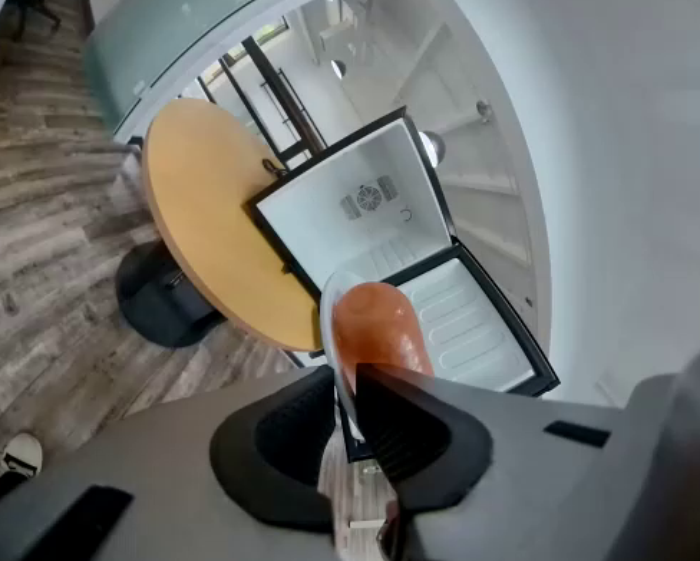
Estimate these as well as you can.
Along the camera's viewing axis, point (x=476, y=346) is 43.4 centimetres out.
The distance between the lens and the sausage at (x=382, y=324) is 11.3 centimetres.
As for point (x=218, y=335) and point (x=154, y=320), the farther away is point (x=218, y=335).
